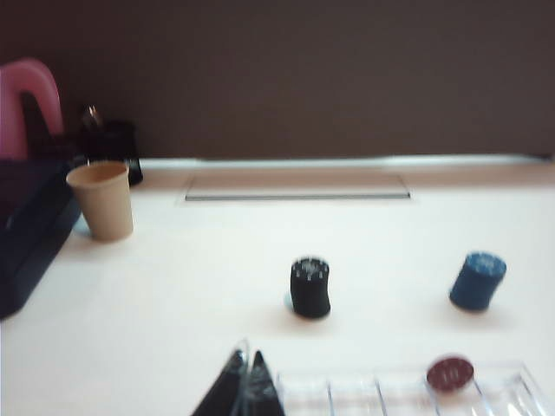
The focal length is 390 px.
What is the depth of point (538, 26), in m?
0.623
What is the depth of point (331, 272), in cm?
47.0
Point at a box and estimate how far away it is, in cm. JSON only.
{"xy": [347, 393], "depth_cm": 32.6}
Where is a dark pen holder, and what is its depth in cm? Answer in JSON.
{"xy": [113, 143], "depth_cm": 64.7}
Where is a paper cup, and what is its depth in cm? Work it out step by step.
Pixel: (101, 199)
Endpoints: (97, 162), (102, 241)
Size in the image = √((102 − 97)² + (241 − 162)²) = 79 px
Real size ≈ 10.8 cm
Distance = focal length × real size ÷ size in the image = 390 × 10.8 ÷ 79 = 53.3 cm
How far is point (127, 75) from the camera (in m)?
0.665
